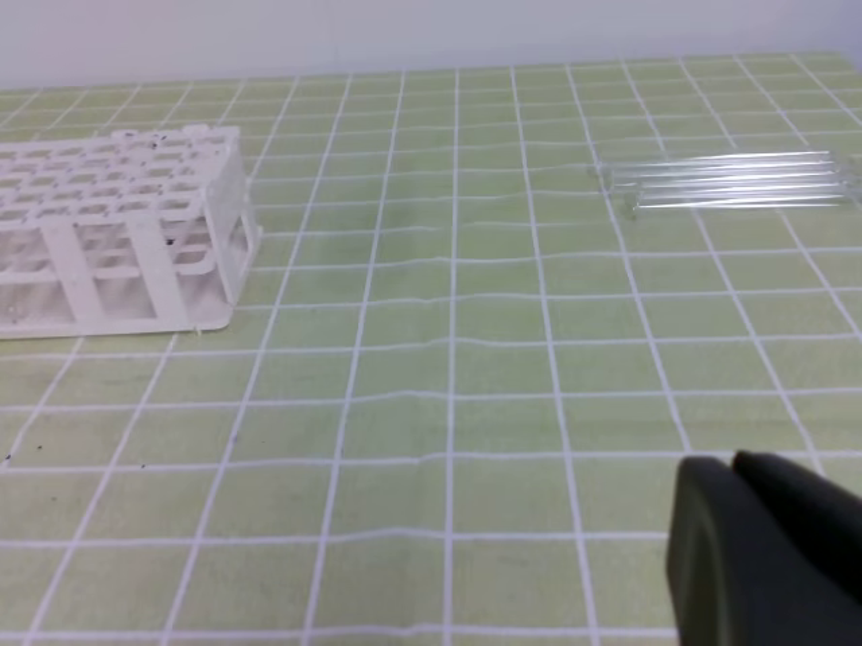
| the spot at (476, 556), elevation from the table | 0.0 centimeters |
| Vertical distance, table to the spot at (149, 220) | 6.5 centimeters |
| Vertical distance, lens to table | 23.7 centimeters |
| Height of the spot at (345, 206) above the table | 0.0 centimeters |
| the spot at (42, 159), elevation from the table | 6.5 centimeters |
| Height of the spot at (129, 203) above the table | 6.5 centimeters |
